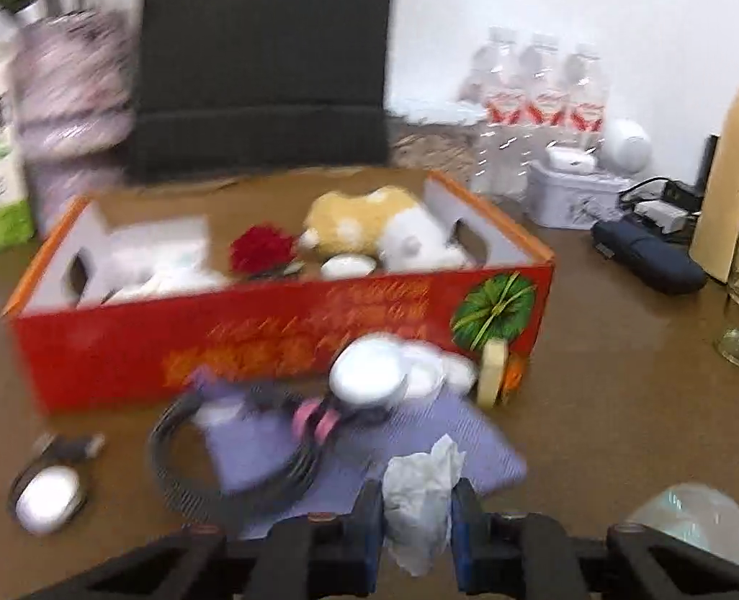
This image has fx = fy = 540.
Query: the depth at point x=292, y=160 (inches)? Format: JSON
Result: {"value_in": 20.9}
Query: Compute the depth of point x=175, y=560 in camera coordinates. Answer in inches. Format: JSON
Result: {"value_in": 3.2}
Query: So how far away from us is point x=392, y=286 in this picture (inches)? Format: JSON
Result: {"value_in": 11.7}
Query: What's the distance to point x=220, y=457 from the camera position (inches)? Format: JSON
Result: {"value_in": 9.9}
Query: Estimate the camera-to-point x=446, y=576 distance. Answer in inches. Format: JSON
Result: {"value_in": 7.9}
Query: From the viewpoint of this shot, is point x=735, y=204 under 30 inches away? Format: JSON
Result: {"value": true}
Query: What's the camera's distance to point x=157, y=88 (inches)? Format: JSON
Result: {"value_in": 18.5}
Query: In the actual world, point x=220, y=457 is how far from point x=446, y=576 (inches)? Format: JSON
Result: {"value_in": 4.9}
